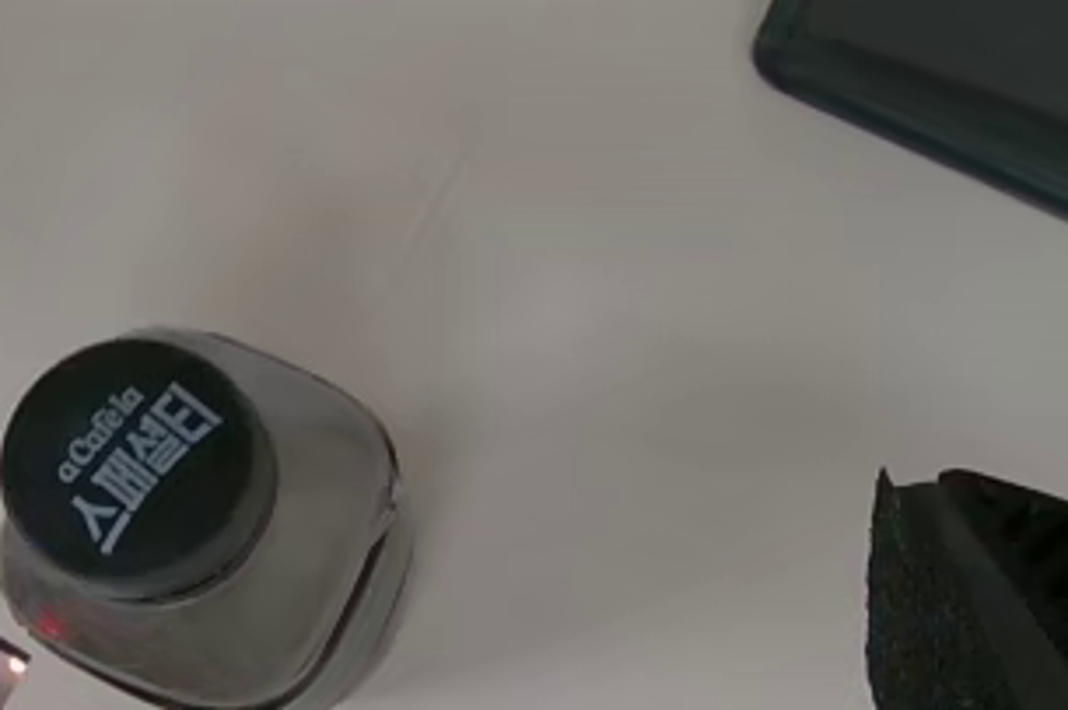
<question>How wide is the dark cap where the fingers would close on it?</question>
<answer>4.2cm</answer>
